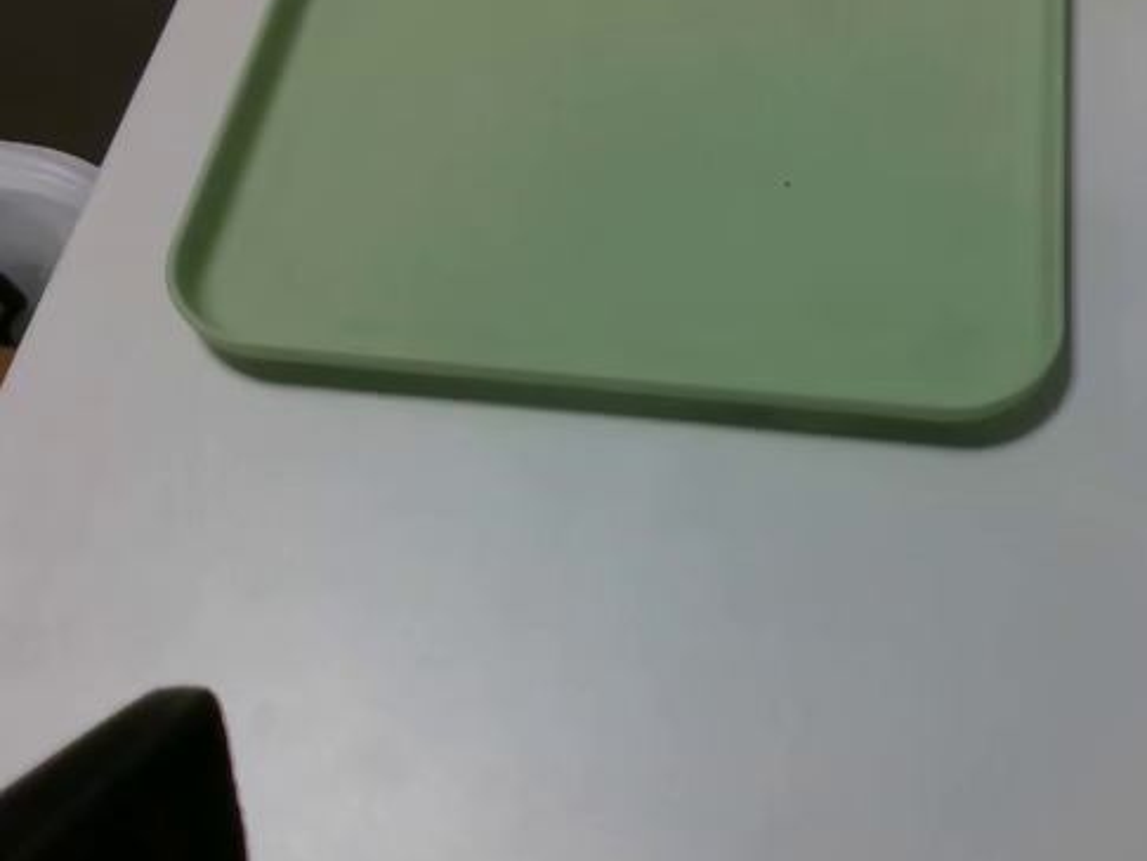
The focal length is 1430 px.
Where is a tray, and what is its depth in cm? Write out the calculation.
Pixel: (617, 130)
Opposite edges: (215, 145), (1063, 145)
Size in the image = 1063 - 215 = 848 px
True size ≈ 26.8 cm
Depth = focal length * true size / size in the image = 1430 * 26.8 / 848 = 45.2 cm
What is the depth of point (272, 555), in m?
0.39
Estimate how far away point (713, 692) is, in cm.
36.8
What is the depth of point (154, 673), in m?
0.37
